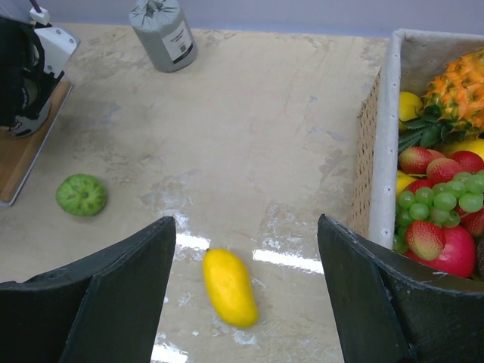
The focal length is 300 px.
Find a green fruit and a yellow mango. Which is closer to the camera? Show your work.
Green fruit: at (81, 196), depth ≈ 49.1 cm
Yellow mango: at (225, 274), depth ≈ 42.0 cm
Compare the depths: 42.0 < 49.1
Closer to the camera: yellow mango
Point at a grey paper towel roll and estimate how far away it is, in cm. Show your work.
Pixel: (159, 20)
Edge pixels: (141, 43), (186, 21)
Size in the image = √((186 − 141)² + (43 − 21)²) = 50 px
True size ≈ 10.0 cm
Distance = focal length × true size / size in the image = 300 × 10.0 / 50 = 60.0 cm
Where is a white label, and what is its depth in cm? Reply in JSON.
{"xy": [177, 41], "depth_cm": 59.3}
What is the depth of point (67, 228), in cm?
53.5
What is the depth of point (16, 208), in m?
0.564
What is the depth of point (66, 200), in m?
0.481
